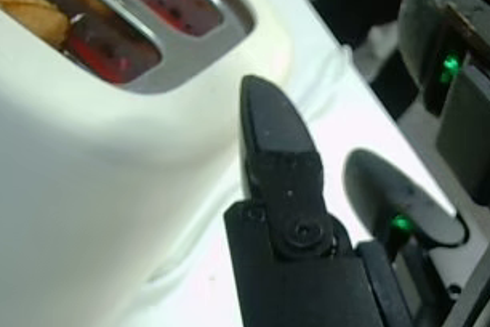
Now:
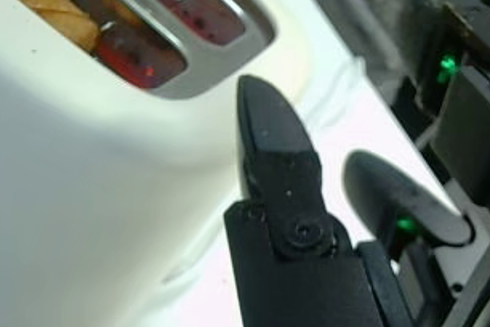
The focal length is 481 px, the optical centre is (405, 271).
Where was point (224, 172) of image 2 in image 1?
[211, 167]
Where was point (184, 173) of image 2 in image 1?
[162, 172]
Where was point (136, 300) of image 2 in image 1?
[120, 301]
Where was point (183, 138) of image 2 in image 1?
[159, 135]
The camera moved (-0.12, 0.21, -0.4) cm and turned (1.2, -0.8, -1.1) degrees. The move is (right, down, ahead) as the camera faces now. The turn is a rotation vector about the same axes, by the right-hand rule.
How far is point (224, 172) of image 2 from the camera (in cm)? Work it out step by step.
Same point in image 1: (211, 167)
Lens distortion: small
With the camera's turn undone = (211, 167) rotated by (-1.2, 0.8, 1.1) degrees = (221, 174)
Disparity in x = 221 − 224 = -3 px, too small to triangulate
Estimated depth ≈ 15.6 cm
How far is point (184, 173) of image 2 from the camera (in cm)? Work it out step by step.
Same point in image 1: (162, 172)
Lens distortion: small
With the camera's turn undone = (162, 172) rotated by (-1.2, 0.8, 1.1) degrees = (173, 179)
Disparity in x = 173 − 184 = -11 px
Pixels from centre = 173 − 405 = -232 px
Depth = (focal length × move right − pixels from centre × move ahead) ÷ disparity = (481 × (-0.12) − (-232) × (-0.4)) ÷ (-11) = (-57.72 − 92.8) ÷ (-11) = -150.52 ÷ (-11) = 13.7 cm
